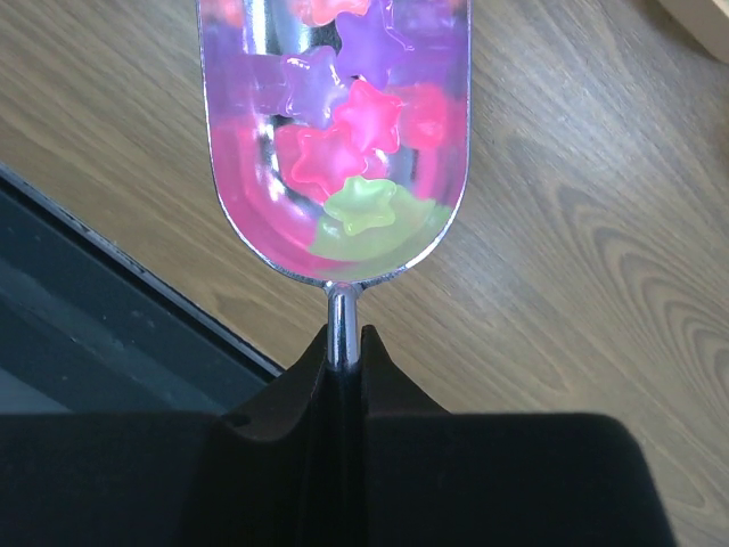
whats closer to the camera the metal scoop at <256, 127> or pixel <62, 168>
The metal scoop at <256, 127> is closer to the camera.
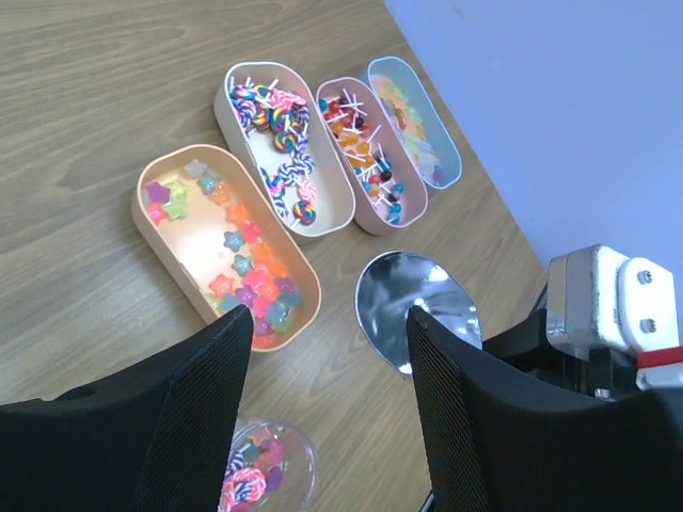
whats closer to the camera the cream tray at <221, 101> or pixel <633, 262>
Pixel <633, 262> is closer to the camera.
